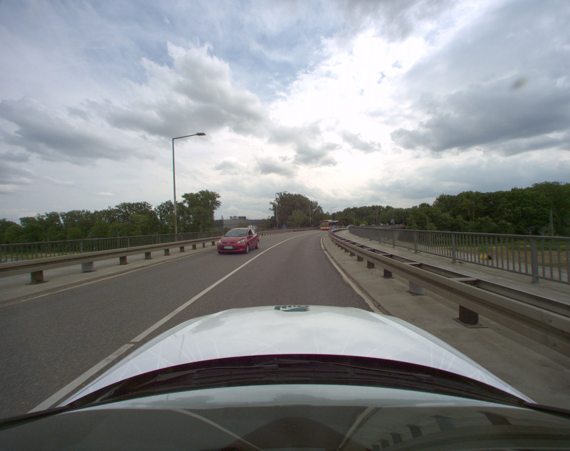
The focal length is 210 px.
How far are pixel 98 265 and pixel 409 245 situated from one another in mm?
12717

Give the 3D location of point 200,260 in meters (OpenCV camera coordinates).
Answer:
(-3.94, 1.59, 9.48)

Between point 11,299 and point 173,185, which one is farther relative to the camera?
point 173,185

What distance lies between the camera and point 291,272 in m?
6.83

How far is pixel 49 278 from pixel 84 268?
1542 millimetres

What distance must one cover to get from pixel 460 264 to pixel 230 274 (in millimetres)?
6991

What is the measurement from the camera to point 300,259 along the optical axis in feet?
31.1

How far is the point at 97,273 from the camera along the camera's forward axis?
6.55 meters

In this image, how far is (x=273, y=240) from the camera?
2177 centimetres

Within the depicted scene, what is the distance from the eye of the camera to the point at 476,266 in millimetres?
6087

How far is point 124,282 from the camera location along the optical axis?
18.8ft

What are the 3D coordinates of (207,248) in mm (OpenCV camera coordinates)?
(-5383, 1578, 14091)

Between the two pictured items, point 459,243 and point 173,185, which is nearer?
point 459,243

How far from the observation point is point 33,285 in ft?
17.1

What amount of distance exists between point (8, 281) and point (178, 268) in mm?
4020

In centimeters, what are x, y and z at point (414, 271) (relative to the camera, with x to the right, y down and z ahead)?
(229, 85, 390)

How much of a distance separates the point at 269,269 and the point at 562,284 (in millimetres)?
6885

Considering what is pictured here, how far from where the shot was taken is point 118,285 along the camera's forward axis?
5453 millimetres

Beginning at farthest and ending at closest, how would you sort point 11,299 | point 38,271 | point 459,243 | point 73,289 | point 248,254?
point 248,254 → point 459,243 → point 38,271 → point 73,289 → point 11,299

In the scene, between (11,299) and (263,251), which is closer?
(11,299)

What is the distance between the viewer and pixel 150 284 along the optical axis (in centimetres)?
553

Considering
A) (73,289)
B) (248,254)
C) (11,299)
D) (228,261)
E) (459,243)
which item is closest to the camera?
(11,299)

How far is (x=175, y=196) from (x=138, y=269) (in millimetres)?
10359
